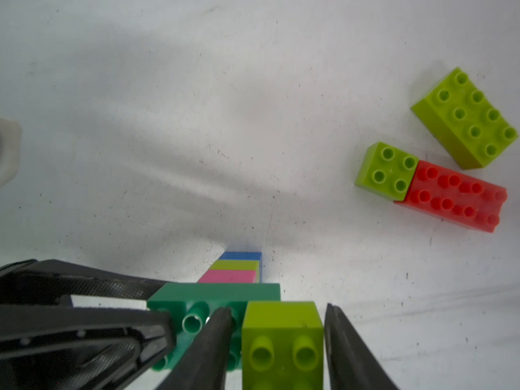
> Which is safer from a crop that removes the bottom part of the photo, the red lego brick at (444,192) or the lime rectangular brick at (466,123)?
the lime rectangular brick
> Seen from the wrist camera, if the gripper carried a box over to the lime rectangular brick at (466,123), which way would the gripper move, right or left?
right
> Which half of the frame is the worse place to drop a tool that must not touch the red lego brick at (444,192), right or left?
right
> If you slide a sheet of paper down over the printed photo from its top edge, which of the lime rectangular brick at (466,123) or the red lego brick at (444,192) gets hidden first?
the lime rectangular brick
